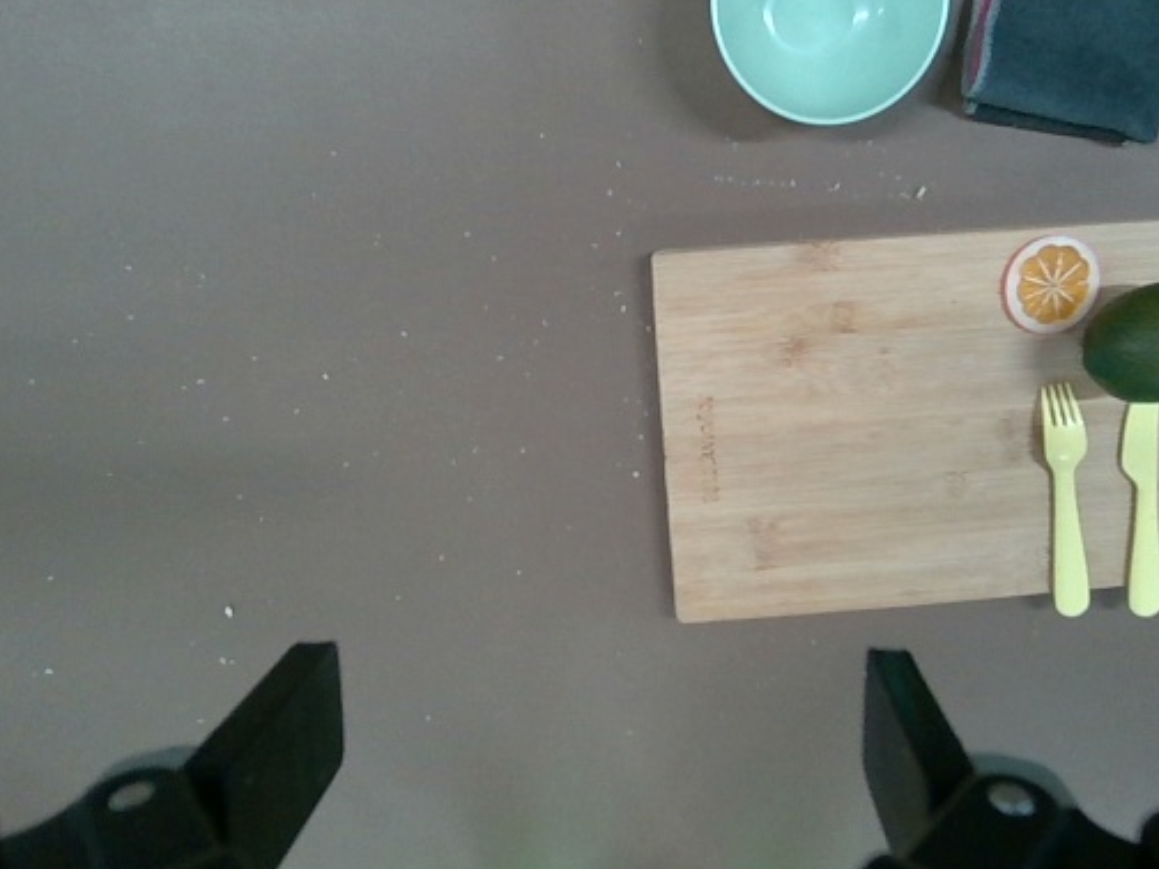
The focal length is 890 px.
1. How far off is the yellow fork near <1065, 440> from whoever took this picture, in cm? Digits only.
53.1
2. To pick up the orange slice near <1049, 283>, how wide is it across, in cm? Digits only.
5.6
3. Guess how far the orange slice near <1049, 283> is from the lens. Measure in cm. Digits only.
51.5
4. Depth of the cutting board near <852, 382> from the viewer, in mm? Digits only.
529
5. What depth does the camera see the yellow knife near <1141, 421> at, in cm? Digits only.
53.9
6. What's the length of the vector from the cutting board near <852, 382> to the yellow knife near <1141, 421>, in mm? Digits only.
181
